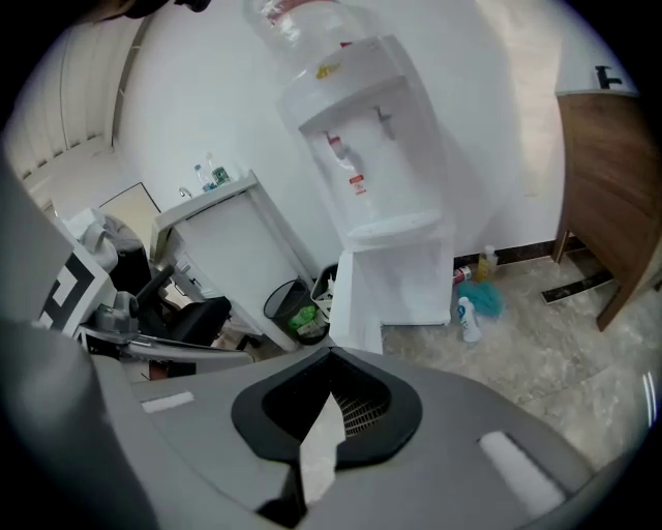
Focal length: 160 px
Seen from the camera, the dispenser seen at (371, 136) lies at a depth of 10.2 in.
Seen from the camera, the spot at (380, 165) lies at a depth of 11.7 in.
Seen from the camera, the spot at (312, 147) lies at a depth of 11.8 in.
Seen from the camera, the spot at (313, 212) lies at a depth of 26.8 in.
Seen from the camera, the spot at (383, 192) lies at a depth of 13.2 in.
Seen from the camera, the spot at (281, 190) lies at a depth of 25.5 in.
